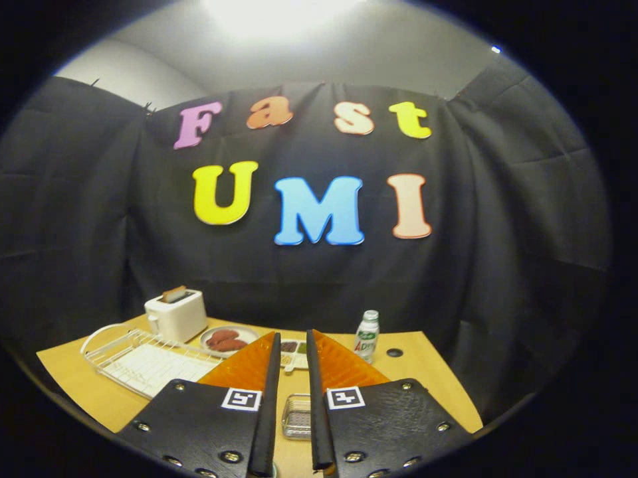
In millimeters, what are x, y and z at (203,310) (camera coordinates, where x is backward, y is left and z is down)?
(-669, 416, 297)

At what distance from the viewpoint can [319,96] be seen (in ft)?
2.69

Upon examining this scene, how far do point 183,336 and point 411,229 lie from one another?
0.93m

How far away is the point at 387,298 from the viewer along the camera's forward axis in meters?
0.81

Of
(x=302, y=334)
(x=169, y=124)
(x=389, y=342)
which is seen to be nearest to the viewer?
(x=389, y=342)

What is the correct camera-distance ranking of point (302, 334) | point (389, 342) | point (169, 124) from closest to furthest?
point (389, 342) < point (302, 334) < point (169, 124)

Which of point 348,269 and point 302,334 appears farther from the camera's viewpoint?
point 348,269

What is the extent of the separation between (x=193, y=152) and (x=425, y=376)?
1303mm

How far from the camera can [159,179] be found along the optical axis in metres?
0.81

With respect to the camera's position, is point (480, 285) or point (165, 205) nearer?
point (480, 285)

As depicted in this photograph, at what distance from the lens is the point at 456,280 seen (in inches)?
29.97

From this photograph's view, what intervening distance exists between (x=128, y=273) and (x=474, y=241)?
165.2cm

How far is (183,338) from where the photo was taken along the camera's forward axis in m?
0.53

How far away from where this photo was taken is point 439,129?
800mm

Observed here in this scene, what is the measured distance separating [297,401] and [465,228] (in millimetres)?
897

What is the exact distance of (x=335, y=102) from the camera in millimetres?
818

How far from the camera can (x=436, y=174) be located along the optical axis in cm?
80.1

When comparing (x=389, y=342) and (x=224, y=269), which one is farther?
(x=224, y=269)

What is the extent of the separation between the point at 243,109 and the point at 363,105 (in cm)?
56.3

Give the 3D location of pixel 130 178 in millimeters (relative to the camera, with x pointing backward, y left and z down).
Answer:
(-784, 976, -387)

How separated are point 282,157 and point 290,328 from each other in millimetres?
810

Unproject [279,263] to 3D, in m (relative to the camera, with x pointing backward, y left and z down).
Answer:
(-0.826, 0.152, 0.107)

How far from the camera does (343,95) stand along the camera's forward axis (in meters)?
0.82
